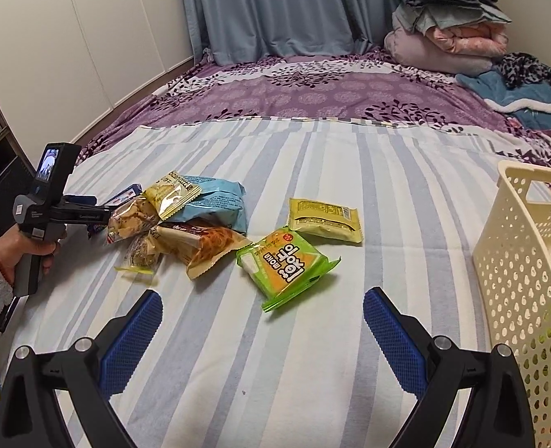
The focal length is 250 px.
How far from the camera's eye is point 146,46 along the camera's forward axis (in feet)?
2.94

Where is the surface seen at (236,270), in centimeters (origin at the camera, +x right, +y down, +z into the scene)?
(-3.8, 4.6, 24.7)

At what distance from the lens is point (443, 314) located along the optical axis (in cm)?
17.6

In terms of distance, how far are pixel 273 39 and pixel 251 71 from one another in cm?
35.1

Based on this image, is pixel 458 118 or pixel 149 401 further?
pixel 458 118

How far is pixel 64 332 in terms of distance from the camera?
0.665ft

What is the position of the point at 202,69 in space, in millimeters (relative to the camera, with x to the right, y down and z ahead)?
(-431, -925, 1262)

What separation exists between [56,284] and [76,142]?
2.349 feet

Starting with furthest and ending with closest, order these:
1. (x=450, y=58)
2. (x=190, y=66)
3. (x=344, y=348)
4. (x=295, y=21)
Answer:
(x=190, y=66), (x=295, y=21), (x=450, y=58), (x=344, y=348)

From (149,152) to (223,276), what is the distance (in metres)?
0.42

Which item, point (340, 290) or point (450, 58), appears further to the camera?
point (450, 58)

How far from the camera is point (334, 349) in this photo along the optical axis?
0.585 ft

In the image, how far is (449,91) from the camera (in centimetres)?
71.2

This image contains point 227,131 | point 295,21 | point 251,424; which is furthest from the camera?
point 295,21

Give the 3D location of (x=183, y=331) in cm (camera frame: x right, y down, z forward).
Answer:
(-8.3, 10.0, 20.5)

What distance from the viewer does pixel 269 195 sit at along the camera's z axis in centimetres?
32.3

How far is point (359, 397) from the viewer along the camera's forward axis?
147 millimetres

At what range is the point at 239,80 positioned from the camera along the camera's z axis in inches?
38.94

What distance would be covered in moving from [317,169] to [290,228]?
5.75 inches

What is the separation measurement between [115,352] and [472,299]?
0.27 meters

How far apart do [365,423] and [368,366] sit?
4.7 cm

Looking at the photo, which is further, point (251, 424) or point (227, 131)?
point (227, 131)

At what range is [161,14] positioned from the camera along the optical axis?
896 millimetres
